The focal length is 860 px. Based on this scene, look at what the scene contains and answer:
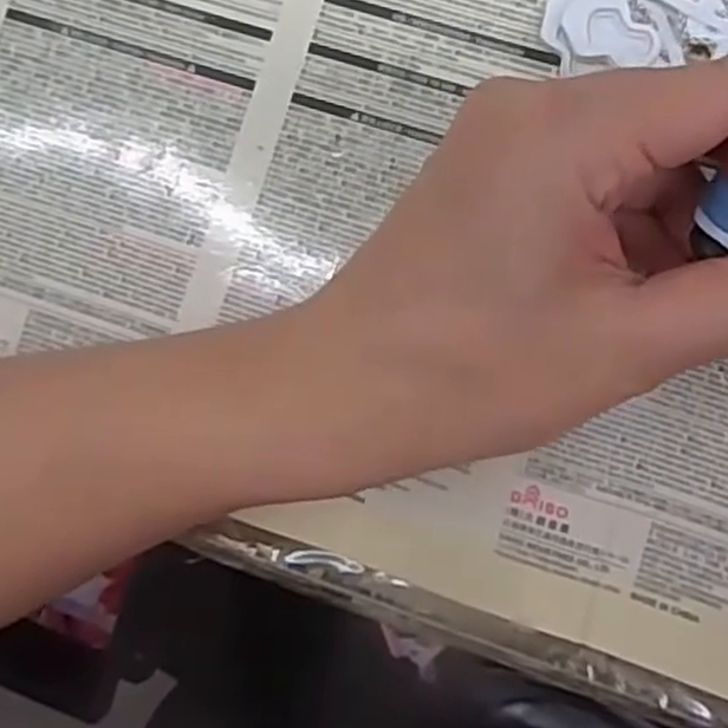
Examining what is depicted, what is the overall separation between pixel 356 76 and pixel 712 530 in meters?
0.161

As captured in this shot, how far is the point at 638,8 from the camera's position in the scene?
0.221 meters

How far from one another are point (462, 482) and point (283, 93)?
0.403 ft

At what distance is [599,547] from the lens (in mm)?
240

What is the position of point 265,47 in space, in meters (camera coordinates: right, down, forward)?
(-0.029, -0.094, 0.250)

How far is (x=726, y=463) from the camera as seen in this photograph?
0.232 meters

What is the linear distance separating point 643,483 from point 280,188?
0.431ft

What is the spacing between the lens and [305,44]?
247mm

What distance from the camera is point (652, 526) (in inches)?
9.36

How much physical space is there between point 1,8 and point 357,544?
0.194 meters

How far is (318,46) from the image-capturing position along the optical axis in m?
0.247

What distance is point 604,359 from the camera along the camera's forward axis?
171 mm

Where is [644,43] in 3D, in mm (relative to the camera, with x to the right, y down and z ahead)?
(76, -87, 217)

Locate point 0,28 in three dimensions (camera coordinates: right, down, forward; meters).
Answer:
(-0.111, -0.104, 0.267)

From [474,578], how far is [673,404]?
7.1 centimetres

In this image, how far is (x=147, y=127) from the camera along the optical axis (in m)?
0.259

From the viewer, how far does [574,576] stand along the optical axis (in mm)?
242
